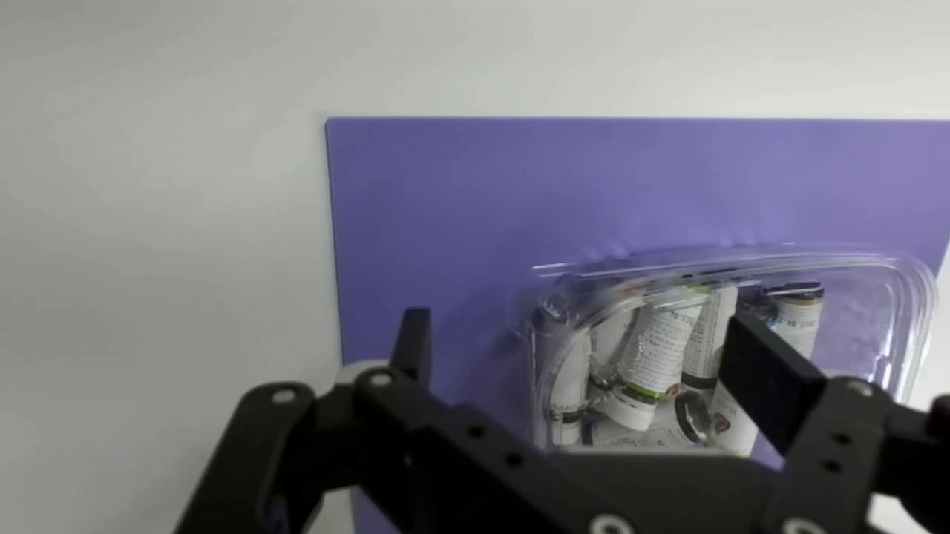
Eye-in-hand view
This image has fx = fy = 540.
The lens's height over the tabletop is 24 centimetres.
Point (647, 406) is 5 centimetres above the tabletop.
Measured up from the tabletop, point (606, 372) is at 2 centimetres.
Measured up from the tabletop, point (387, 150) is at 0 centimetres.
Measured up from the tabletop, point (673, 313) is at 4 centimetres.
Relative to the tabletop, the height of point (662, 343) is 4 centimetres.
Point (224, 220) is 0 centimetres above the tabletop.
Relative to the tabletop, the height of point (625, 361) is 3 centimetres.
